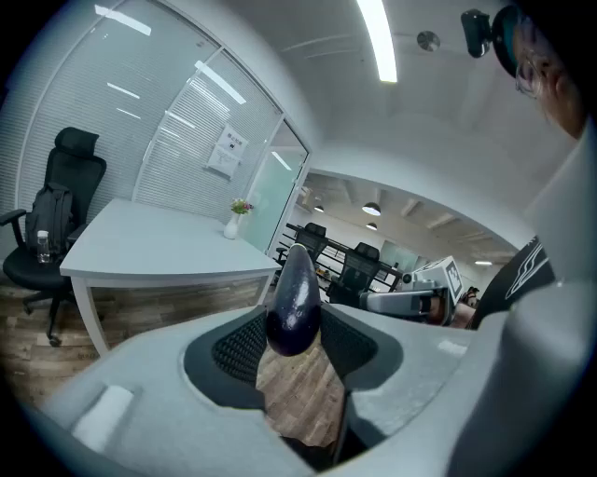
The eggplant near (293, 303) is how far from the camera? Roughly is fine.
0.1m
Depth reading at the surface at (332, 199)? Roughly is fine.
5.8m
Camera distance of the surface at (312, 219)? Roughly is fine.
6.2m
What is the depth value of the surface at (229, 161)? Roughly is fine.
1.4m
